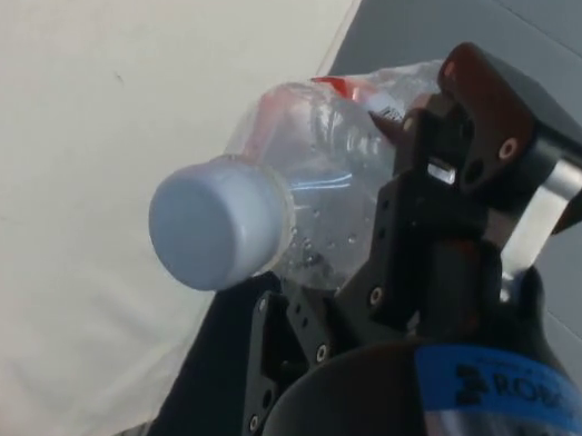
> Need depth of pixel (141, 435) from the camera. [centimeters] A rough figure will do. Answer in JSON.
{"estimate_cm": 112}
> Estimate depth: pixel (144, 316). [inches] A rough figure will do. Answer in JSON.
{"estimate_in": 34}
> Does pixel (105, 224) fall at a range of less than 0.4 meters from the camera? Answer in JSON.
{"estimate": false}
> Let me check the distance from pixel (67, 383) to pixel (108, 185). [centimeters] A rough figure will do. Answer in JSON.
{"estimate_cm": 32}
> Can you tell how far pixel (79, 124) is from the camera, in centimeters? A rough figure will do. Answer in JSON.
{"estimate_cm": 59}
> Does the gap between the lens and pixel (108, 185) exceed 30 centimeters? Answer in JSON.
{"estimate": true}
